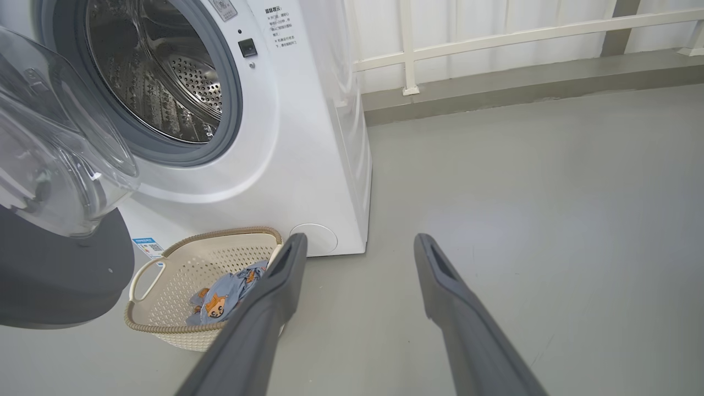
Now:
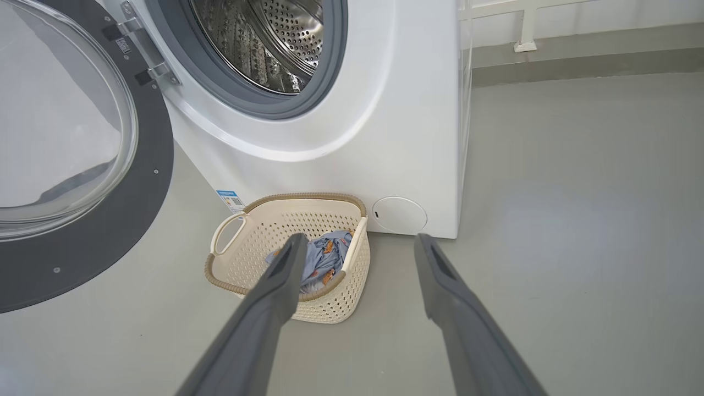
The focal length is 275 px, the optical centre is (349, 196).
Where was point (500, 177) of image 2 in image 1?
[398, 197]
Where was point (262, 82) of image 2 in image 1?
[174, 132]
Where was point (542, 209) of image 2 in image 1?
[429, 219]
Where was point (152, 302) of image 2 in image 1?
[64, 370]
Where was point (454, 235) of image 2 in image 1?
[362, 250]
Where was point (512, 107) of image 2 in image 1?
[406, 139]
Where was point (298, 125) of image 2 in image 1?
[212, 169]
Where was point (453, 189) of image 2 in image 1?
[350, 210]
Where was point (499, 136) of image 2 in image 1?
[396, 163]
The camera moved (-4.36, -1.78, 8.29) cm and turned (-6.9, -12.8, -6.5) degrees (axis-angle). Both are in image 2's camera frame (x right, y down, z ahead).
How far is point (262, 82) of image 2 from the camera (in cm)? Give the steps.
In image 1: (174, 132)
Lens distortion: small
With the camera's turn undone = (174, 132) rotated by (6.9, 12.8, 6.5) degrees = (255, 90)
Disparity in y = 90 - 82 = 8 px, too small to triangulate
Depth: about 53.3 cm
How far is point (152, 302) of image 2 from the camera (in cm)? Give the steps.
In image 1: (64, 370)
Lens distortion: too large to triangulate
Depth: about 65.6 cm
